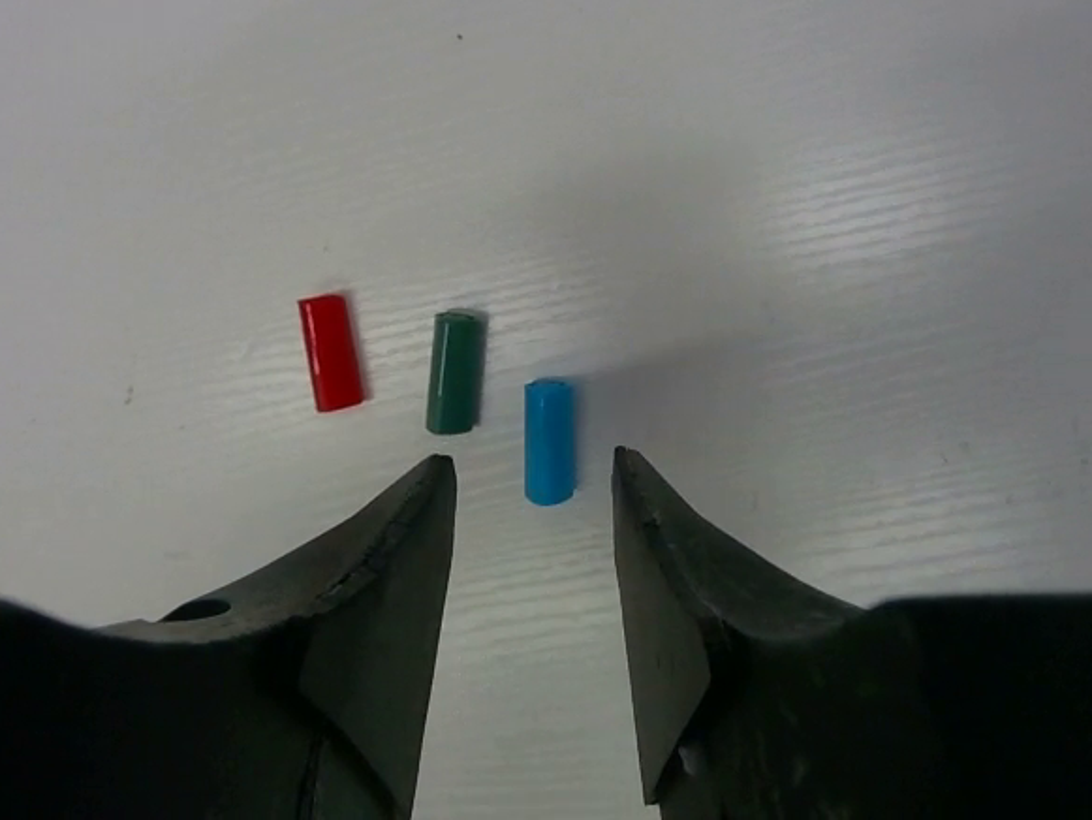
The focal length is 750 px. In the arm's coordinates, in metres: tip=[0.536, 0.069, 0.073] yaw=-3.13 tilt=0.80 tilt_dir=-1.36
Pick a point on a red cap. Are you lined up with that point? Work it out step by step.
Red cap: at (335, 369)
Spot straight below the gripper: (567, 437)
Offset right in the picture ≈ -0.061 m
Offset up in the picture ≈ 0.016 m
Picture right, in the arm's axes = (cos(yaw), sin(yaw)) = (cos(-3.13), sin(-3.13)) = (-1.000, -0.012)
Picture up, in the arm's axes = (-sin(yaw), cos(yaw)) = (0.012, -1.000)
Move = offset right × picture right + offset up × picture up = -0.061 × (-1.000, -0.012) + 0.016 × (0.012, -1.000) = (0.061, -0.015) m
New position = tip + move = (0.536, 0.069) + (0.061, -0.015) = (0.597, 0.054) m
Distance to move = √(0.061² + (-0.015)²) = 0.063 m
Lined up (within 0.02 m)? 0.063 ≥ 0.02, so no
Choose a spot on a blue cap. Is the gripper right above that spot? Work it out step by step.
Blue cap: at (547, 395)
Spot straight below the gripper: (567, 437)
Offset right in the picture ≈ -0.004 m
Offset up in the picture ≈ 0.010 m
Picture right, in the arm's axes = (cos(yaw), sin(yaw)) = (cos(-3.13), sin(-3.13)) = (-1.000, -0.012)
Picture up, in the arm's axes = (-sin(yaw), cos(yaw)) = (0.012, -1.000)
Move = offset right × picture right + offset up × picture up = -0.004 × (-1.000, -0.012) + 0.010 × (0.012, -1.000) = (0.004, -0.010) m
New position = tip + move = (0.536, 0.069) + (0.004, -0.010) = (0.540, 0.059) m
Distance to move = √(0.004² + (-0.010)²) = 0.011 m
Lined up (within 0.02 m)? 0.011 < 0.02, so yes
